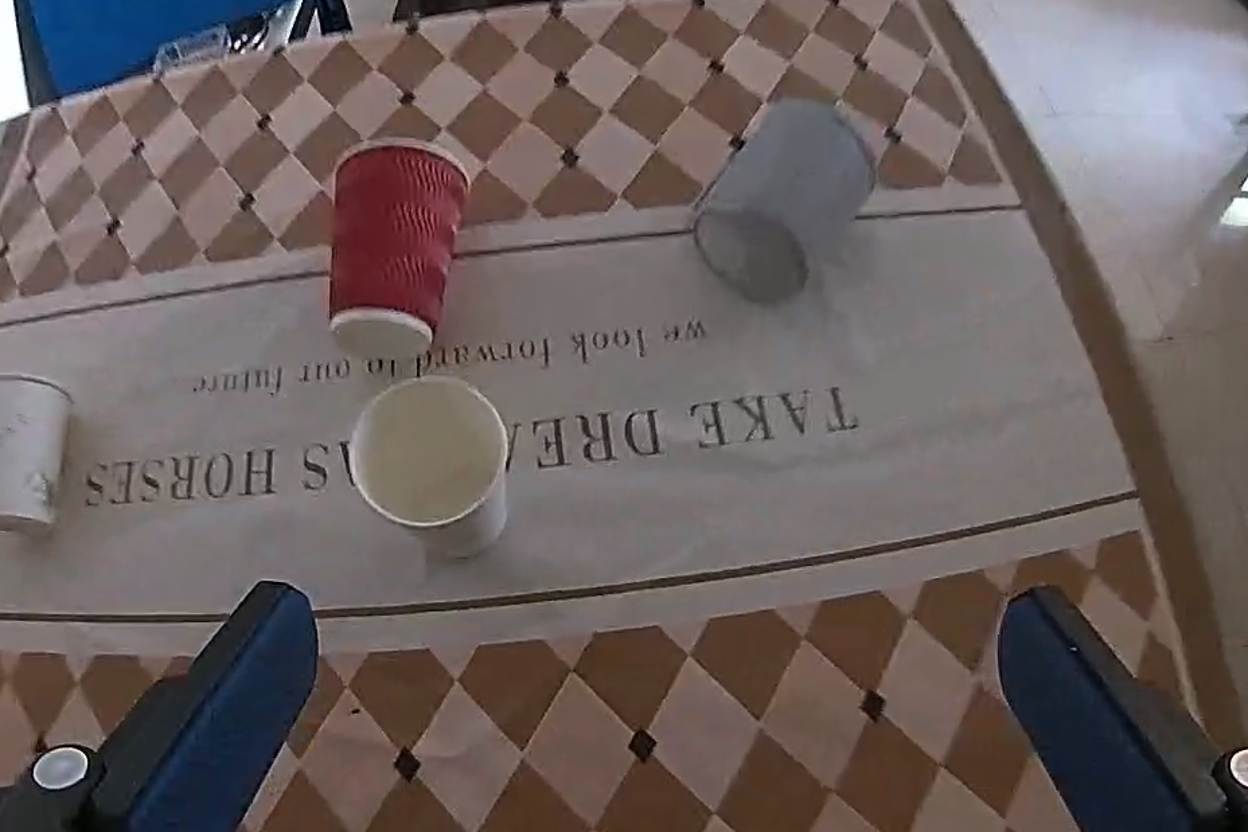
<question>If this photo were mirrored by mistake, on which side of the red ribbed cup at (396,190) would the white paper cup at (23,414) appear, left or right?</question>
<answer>Right.</answer>
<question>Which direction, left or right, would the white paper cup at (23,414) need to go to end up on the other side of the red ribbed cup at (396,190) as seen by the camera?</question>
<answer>Right.</answer>
